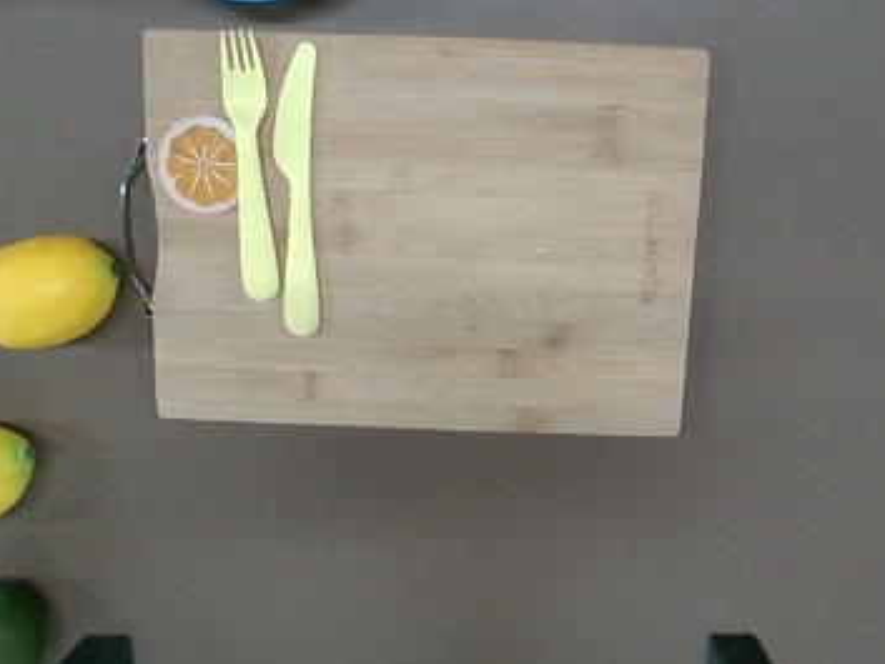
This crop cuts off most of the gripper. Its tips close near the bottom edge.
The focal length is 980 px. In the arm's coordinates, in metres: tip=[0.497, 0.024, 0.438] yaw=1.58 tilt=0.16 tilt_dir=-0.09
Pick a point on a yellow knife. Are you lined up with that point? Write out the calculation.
Yellow knife: pixel (294, 114)
Where the gripper would land: (478, 217)
Offset right in the image ~ -0.105 m
Offset up in the image ~ 0.063 m
Image right, in the arm's axes = (cos(yaw), sin(yaw)) = (cos(1.58), sin(1.58)) = (-0.009, 1.000)
Image up, in the arm's axes = (-sin(yaw), cos(yaw)) = (-1.000, -0.009)
Move = offset right * image right + offset up * image up = -0.105 * (-0.009, 1.000) + 0.063 * (-1.000, -0.009) = (-0.062, -0.106) m
Target = tip + move = (0.497, 0.024) + (-0.062, -0.106) = (0.435, -0.082) m
Distance to move = sqrt((-0.062)**2 + (-0.106)**2) = 0.123 m
Lined up (within 0.02 m)? 0.123 >= 0.02, so no
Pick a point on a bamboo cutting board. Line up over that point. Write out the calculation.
Bamboo cutting board: pixel (507, 184)
Where the gripper would land: (478, 217)
Offset right in the image ~ 0.018 m
Offset up in the image ~ 0.020 m
Image right, in the arm's axes = (cos(yaw), sin(yaw)) = (cos(1.58), sin(1.58)) = (-0.009, 1.000)
Image up, in the arm's axes = (-sin(yaw), cos(yaw)) = (-1.000, -0.009)
Move = offset right * image right + offset up * image up = 0.018 * (-0.009, 1.000) + 0.020 * (-1.000, -0.009) = (-0.020, 0.018) m
Target = tip + move = (0.497, 0.024) + (-0.020, 0.018) = (0.477, 0.042) m
Distance to move = sqrt((-0.020)**2 + 0.018**2) = 0.027 m
Lined up already (within 0.02 m)? 0.027 >= 0.02, so no
